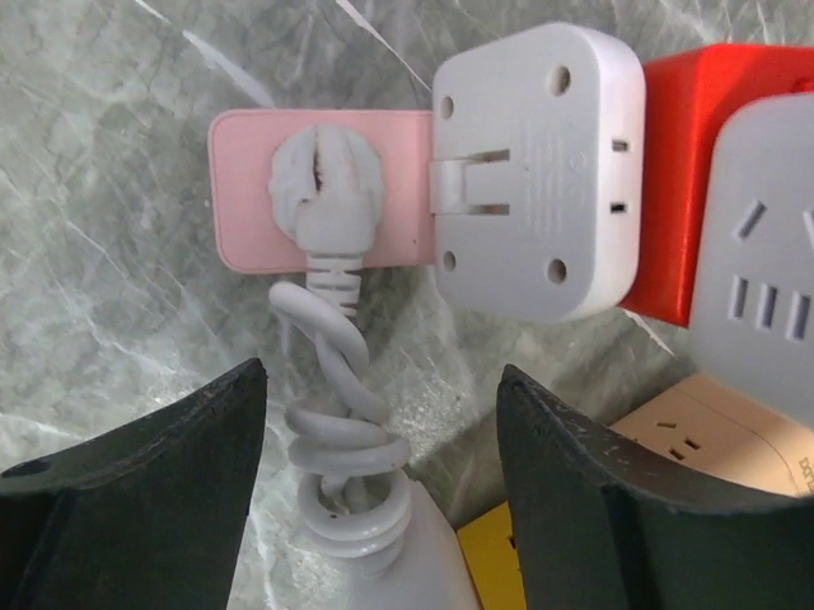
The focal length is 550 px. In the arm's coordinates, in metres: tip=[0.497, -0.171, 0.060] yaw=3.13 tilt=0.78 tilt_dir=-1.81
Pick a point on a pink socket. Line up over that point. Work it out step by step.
Pink socket: pixel (257, 250)
Going straight down, the gripper lands at: (359, 342)
Offset right in the picture ≈ -0.032 m
Offset up in the picture ≈ 0.033 m
Picture right, in the arm's axes = (cos(yaw), sin(yaw)) = (cos(3.13), sin(3.13)) = (-1.000, 0.012)
Picture up, in the arm's axes = (-sin(yaw), cos(yaw)) = (-0.012, -1.000)
Move = offset right × picture right + offset up × picture up = -0.032 × (-1.000, 0.012) + 0.033 × (-0.012, -1.000) = (0.032, -0.033) m
Goal = tip + move = (0.497, -0.171) + (0.032, -0.033) = (0.529, -0.204) m
Distance to move = √(0.032² + (-0.033)²) = 0.046 m
Lined up to begin with (within 0.02 m)? 0.046 ≥ 0.02, so no
